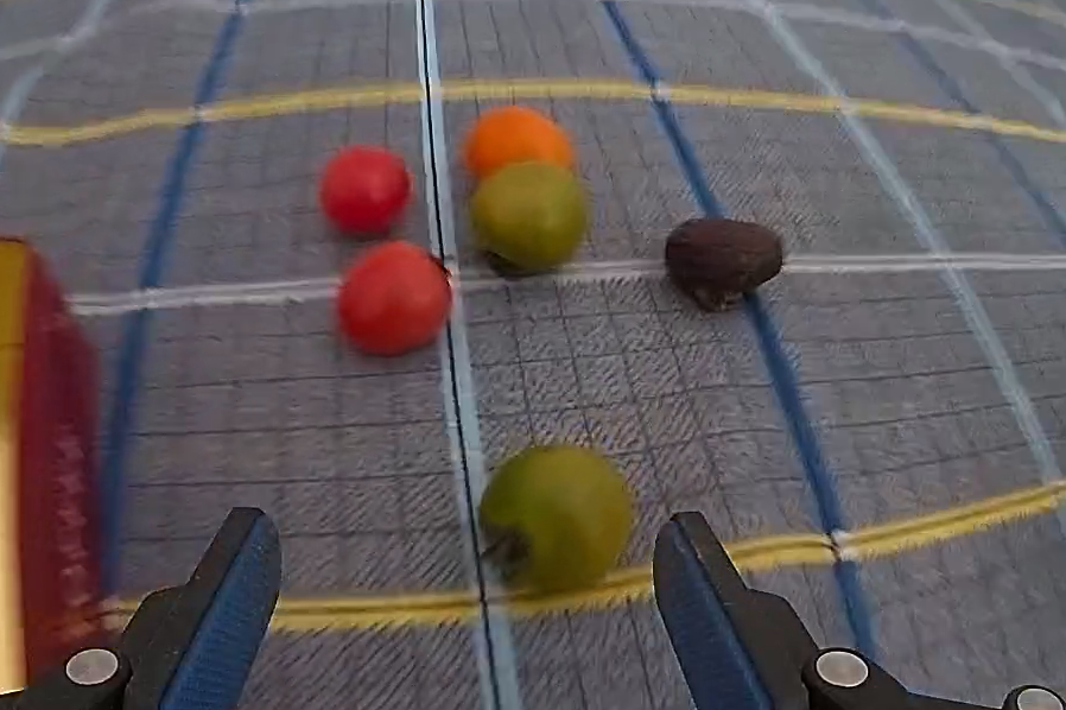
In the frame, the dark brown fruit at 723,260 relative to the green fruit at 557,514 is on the right.
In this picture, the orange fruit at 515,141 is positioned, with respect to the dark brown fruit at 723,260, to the left.
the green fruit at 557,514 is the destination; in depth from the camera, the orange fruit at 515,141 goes closer
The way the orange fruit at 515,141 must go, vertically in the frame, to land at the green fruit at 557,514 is down.
